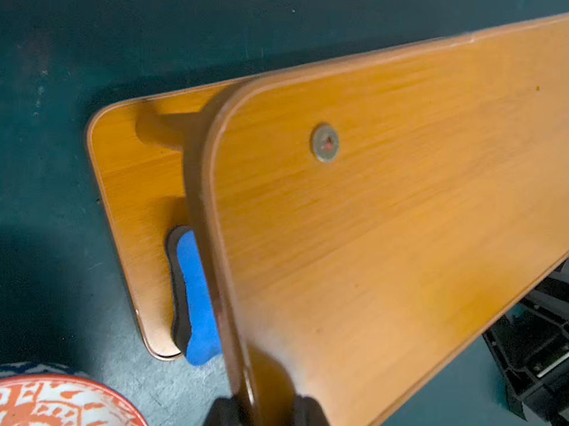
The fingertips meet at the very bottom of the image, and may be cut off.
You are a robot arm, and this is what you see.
Tell me if the tool tip is pointed at the metal screw at pixel x=325, y=139 with no more than 40 mm of miss.
Answer: nope
Give me the range from the camera to the metal screw at pixel x=325, y=139. (in mm) Leave out the unit.
Answer: 94
